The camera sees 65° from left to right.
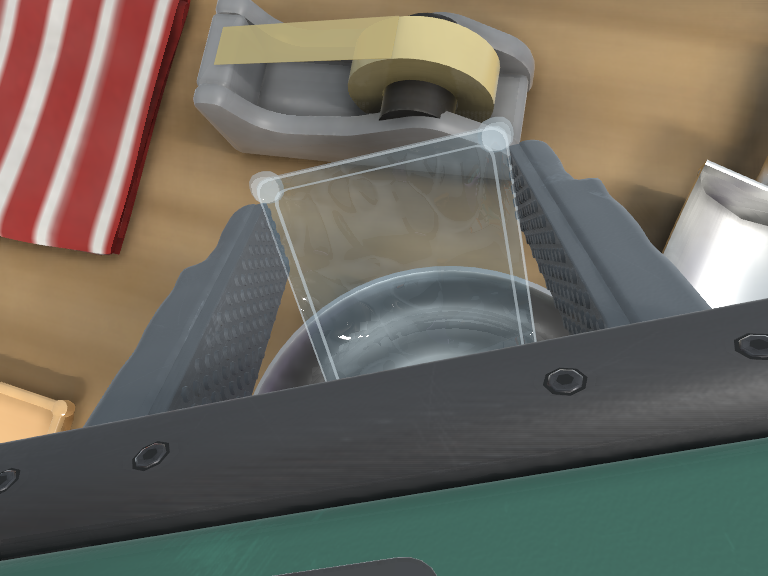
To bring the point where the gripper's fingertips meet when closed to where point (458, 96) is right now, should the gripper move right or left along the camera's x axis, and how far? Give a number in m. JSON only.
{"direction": "right", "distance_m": 0.030}

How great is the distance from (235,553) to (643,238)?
0.09 m

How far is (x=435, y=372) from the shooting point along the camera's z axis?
0.07 m

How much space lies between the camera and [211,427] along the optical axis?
0.251ft

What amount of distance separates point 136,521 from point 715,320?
6.9cm

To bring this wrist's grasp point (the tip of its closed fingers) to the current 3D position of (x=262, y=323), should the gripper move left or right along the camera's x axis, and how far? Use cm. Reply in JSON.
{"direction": "left", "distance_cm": 3.4}

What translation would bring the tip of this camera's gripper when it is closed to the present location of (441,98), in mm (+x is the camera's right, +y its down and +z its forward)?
(22, -57, 74)

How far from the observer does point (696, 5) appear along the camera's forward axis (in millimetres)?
301

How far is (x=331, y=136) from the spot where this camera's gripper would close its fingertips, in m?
0.11

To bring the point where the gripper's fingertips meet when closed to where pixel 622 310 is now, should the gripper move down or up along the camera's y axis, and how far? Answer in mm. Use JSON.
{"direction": "down", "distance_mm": 27}

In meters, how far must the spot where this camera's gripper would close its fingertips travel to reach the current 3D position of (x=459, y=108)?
0.11

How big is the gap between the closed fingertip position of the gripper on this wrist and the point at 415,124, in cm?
8.9

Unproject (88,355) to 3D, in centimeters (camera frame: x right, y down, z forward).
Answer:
(-15.5, 3.5, 31.7)

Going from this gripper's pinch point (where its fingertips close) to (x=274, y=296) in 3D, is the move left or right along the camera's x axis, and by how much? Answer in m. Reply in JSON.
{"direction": "left", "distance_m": 0.034}

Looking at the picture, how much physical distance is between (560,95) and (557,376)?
26.7 centimetres

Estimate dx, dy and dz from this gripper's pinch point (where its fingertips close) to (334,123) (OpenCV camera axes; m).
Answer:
(-0.026, -0.053, 0.098)

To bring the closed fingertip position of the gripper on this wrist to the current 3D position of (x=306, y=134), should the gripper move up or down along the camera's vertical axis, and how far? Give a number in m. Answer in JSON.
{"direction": "up", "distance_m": 0.049}

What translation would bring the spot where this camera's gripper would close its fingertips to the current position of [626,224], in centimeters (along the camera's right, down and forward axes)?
(4.4, 1.1, -6.8)

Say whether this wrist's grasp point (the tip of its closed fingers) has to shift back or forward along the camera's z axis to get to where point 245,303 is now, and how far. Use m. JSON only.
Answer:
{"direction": "back", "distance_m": 0.036}

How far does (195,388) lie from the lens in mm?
113
